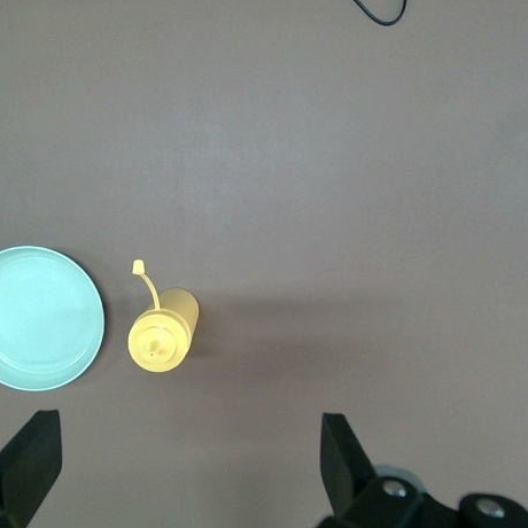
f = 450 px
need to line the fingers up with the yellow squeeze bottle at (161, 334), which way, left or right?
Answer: Left, judging by the image.
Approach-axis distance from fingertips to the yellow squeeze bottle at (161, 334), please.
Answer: About 27.1 centimeters, forward only.
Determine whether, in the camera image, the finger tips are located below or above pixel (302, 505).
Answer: The finger tips appear above pixel (302, 505) in the camera image.
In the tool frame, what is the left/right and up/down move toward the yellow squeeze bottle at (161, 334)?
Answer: It's 4.9 centimeters to the left and 4.3 centimeters down in the gripper's frame.
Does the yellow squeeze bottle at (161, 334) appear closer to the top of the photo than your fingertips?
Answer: Yes.
